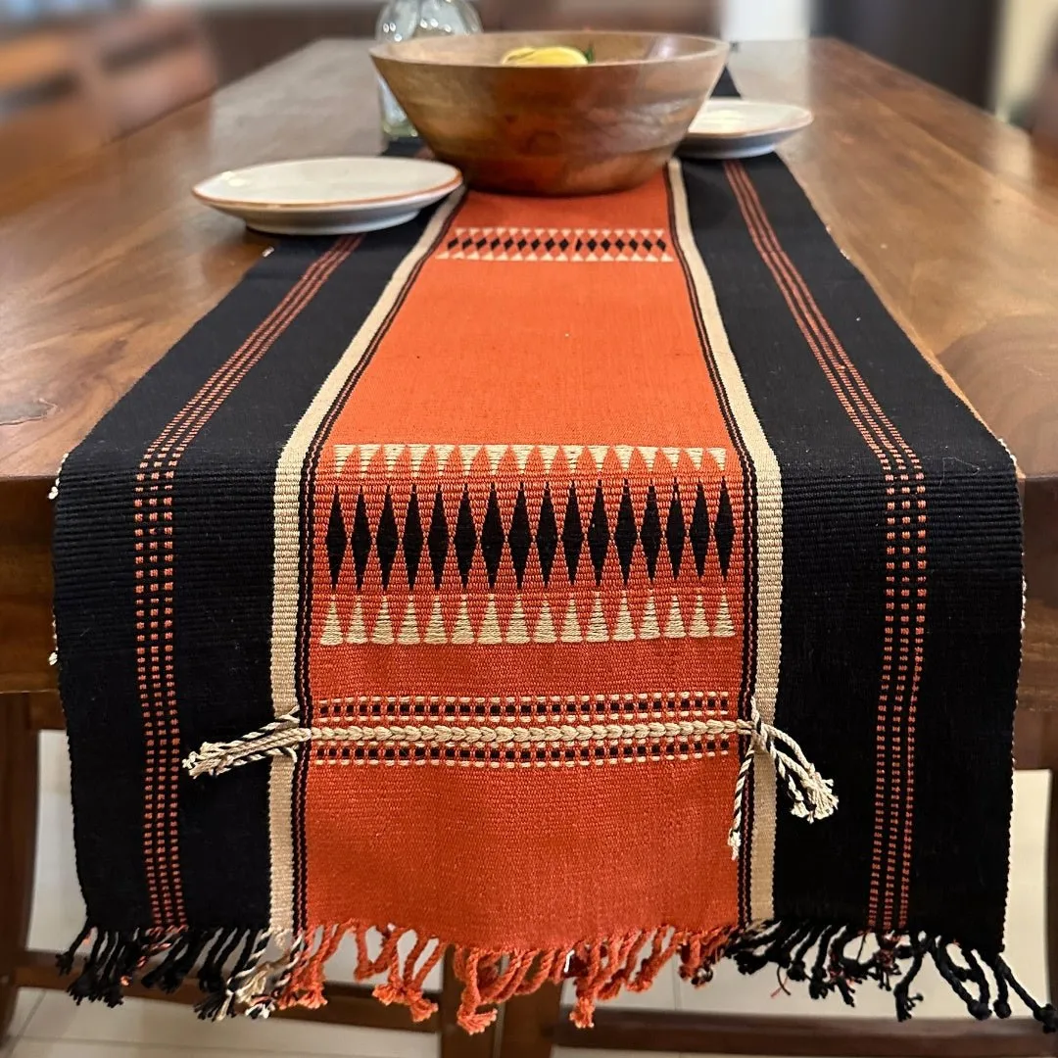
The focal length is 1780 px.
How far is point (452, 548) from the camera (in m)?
0.831
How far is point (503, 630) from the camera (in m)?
0.839
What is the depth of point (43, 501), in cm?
84.7
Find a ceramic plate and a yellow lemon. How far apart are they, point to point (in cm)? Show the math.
Ceramic plate: at (329, 194), depth ≈ 125.0 cm
Yellow lemon: at (545, 56), depth ≈ 121.8 cm
Offset across the image ≈ 17.5 cm
Depth offset = 125.0 − 121.8 = 3.2 cm
Distance = √(offset across the image² + depth offset²) = √(17.5² + 3.2²) = 17.8 cm
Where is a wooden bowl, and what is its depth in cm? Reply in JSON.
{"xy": [553, 107], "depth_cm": 116.5}
